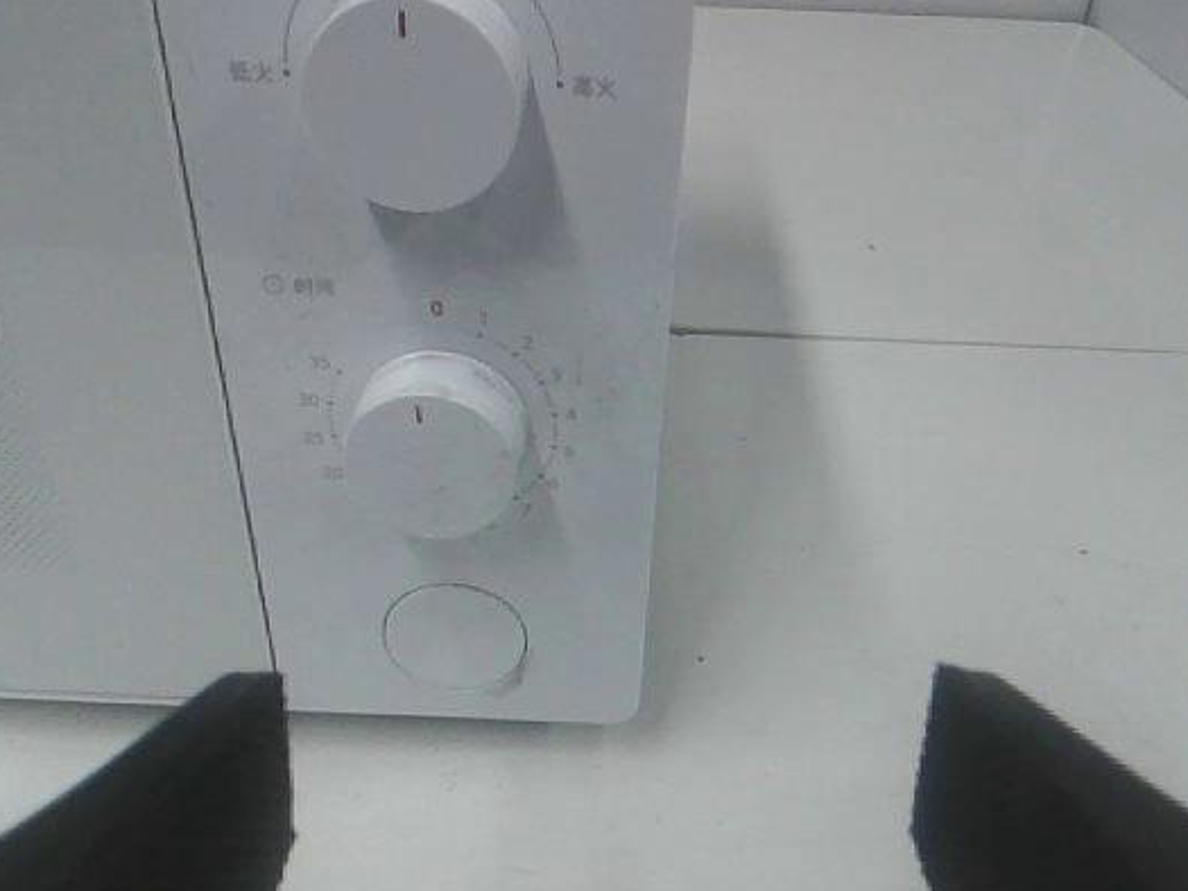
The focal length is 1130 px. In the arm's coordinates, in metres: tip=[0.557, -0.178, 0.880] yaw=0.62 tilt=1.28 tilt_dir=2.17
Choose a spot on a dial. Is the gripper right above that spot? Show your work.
Dial: pixel (417, 75)
Where the gripper would land: below the image
Gap right in the image ≈ -0.032 m
Gap up in the image ≈ 0.109 m
Image right, in the arm's axes = (cos(yaw), sin(yaw)) = (cos(0.62), sin(0.62)) = (0.814, 0.581)
Image up, in the arm's axes = (-sin(yaw), cos(yaw)) = (-0.581, 0.814)
Move = gap right · image right + gap up · image up = -0.032 · (0.814, 0.581) + 0.109 · (-0.581, 0.814) = (-0.089, 0.070) m
Goal = tip + move = (0.557, -0.178) + (-0.089, 0.070) = (0.468, -0.108) m
Length of the move = √((-0.089)² + 0.070²) = 0.113 m
Lined up (within 0.02 m)? 0.113 ≥ 0.02, so no
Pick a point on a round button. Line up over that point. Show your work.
Round button: pixel (458, 638)
Where the gripper would land: below the image
Gap right in the image ≈ -0.024 m
Gap up in the image ≈ 0.116 m
Image right, in the arm's axes = (cos(yaw), sin(yaw)) = (cos(0.62), sin(0.62)) = (0.814, 0.581)
Image up, in the arm's axes = (-sin(yaw), cos(yaw)) = (-0.581, 0.814)
Move = gap right · image right + gap up · image up = -0.024 · (0.814, 0.581) + 0.116 · (-0.581, 0.814) = (-0.087, 0.080) m
Goal = tip + move = (0.557, -0.178) + (-0.087, 0.080) = (0.470, -0.098) m
Length of the move = √((-0.087)² + 0.080²) = 0.118 m
Lined up to begin with (within 0.02 m)? 0.118 ≥ 0.02, so no
